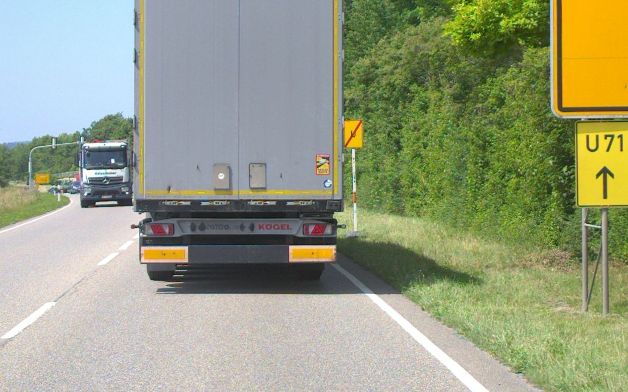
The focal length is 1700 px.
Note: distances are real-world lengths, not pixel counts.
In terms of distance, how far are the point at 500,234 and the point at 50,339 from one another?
20.1 metres

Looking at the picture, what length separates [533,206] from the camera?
3165cm

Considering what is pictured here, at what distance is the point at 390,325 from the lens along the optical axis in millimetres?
16731

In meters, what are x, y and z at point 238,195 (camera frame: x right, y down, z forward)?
(-0.89, 0.00, 19.81)

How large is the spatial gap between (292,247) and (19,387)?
937cm

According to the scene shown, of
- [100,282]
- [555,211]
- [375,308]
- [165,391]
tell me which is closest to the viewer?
[165,391]

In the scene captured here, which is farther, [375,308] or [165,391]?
[375,308]

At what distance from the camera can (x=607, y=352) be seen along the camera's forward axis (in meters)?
13.7

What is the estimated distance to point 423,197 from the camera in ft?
151

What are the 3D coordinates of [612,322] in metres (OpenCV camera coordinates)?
(2.86, 1.21, 16.34)

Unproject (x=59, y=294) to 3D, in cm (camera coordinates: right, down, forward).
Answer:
(-310, 119, 2062)

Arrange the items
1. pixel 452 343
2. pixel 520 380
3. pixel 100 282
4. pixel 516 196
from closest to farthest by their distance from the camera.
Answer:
1. pixel 520 380
2. pixel 452 343
3. pixel 100 282
4. pixel 516 196

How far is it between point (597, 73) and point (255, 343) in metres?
4.95

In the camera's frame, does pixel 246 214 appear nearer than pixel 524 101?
Yes

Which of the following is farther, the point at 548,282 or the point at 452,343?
the point at 548,282

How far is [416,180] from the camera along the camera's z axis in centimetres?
4758

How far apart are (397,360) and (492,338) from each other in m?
1.63

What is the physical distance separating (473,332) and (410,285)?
5.92 m

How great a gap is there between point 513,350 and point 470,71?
28731 millimetres

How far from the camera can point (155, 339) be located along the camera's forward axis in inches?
602

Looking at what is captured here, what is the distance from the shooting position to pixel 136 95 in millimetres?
19753

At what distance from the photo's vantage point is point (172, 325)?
54.2 feet

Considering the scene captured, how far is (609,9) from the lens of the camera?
17.5m
